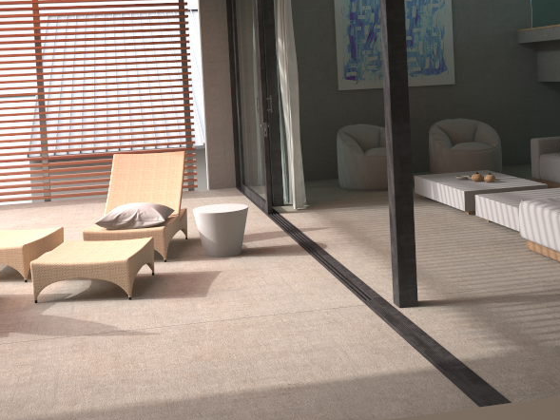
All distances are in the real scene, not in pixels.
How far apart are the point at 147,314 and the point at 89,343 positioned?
0.61 meters

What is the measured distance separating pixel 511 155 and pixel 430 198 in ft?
11.4

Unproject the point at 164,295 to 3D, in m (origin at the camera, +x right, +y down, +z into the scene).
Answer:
(-0.81, 0.59, 6.01)

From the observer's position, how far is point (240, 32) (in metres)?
10.2

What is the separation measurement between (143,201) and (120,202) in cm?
21

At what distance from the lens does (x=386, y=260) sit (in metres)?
6.63

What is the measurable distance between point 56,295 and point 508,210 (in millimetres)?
3849

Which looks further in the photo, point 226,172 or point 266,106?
point 226,172

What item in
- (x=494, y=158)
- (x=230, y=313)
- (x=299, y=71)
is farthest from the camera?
(x=299, y=71)

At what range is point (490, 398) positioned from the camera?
12.6 feet

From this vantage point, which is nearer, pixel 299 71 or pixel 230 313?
pixel 230 313

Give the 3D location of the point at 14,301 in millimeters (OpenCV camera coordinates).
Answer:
(-1874, 639, 6081)

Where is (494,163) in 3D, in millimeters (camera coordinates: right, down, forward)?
(2701, -580, 10542)

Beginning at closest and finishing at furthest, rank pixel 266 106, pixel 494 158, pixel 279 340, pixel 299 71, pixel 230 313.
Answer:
1. pixel 279 340
2. pixel 230 313
3. pixel 266 106
4. pixel 494 158
5. pixel 299 71

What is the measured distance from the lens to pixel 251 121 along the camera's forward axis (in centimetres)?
988

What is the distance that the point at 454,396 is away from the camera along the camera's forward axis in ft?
13.0

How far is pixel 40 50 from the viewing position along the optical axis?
10866 mm

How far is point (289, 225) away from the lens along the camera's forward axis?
839 cm

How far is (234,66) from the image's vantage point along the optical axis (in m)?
11.3

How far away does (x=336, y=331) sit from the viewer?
5007 millimetres

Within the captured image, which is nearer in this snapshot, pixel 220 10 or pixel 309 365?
pixel 309 365

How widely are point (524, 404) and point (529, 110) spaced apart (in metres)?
11.3

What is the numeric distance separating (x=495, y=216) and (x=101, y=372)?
4316 mm
